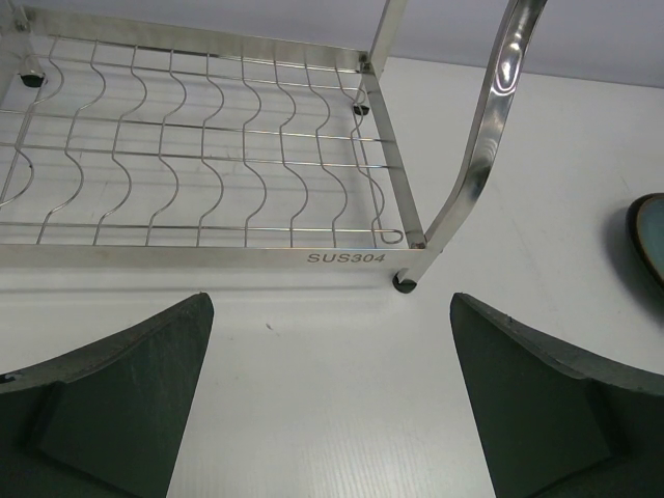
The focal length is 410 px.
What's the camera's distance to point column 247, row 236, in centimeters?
about 40.0cm
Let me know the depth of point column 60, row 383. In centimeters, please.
about 7.0cm
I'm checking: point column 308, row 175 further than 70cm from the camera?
no
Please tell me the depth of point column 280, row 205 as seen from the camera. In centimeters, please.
about 42.7cm
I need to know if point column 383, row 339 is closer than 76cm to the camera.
yes
